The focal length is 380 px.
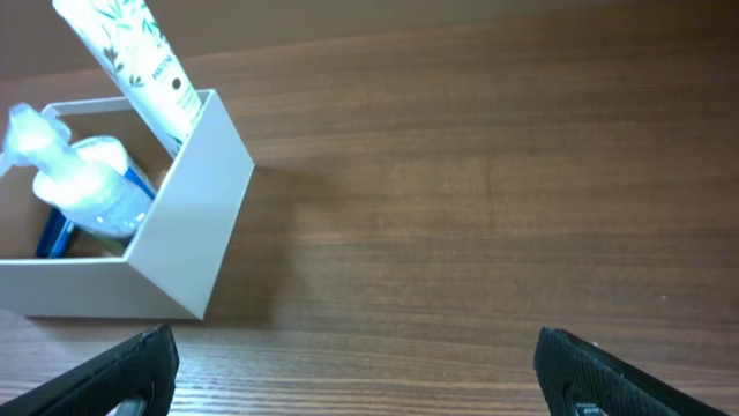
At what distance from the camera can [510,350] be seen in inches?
10.50

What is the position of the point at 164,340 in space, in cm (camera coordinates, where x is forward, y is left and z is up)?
(8.9, 4.8, -3.2)

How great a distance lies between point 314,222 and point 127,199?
15.7 cm

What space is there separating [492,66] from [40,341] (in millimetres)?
563

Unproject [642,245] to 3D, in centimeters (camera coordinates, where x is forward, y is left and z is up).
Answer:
(30.1, -22.4, -3.1)

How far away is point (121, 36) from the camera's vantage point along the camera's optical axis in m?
0.26

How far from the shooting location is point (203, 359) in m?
0.29

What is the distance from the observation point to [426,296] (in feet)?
0.99

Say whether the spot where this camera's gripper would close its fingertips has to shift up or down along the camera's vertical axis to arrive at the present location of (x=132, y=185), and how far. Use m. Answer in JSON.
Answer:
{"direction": "up", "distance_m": 0.051}

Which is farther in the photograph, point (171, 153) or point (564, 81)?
point (564, 81)

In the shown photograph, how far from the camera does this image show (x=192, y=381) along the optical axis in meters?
0.29

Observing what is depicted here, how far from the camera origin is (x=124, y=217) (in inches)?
10.60

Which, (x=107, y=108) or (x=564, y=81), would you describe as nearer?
(x=107, y=108)

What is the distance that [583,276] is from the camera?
292 millimetres

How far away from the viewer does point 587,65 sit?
0.46 m

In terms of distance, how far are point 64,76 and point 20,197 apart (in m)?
0.43

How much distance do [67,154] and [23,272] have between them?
0.09m

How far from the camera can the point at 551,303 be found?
0.928 feet

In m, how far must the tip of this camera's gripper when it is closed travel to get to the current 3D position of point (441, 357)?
0.20

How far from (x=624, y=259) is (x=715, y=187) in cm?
11.9

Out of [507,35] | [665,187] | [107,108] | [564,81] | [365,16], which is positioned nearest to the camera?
[665,187]

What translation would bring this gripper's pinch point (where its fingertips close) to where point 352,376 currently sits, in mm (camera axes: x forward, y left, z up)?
(177, 9, -88)

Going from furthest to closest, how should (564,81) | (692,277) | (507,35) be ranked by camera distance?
(507,35), (564,81), (692,277)

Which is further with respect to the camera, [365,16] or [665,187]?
[365,16]

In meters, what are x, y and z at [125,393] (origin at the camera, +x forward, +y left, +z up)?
(0.074, 0.048, -0.037)

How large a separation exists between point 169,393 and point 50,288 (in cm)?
27.1

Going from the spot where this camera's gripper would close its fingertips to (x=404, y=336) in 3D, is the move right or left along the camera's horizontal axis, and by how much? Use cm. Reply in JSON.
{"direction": "right", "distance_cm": 3.0}
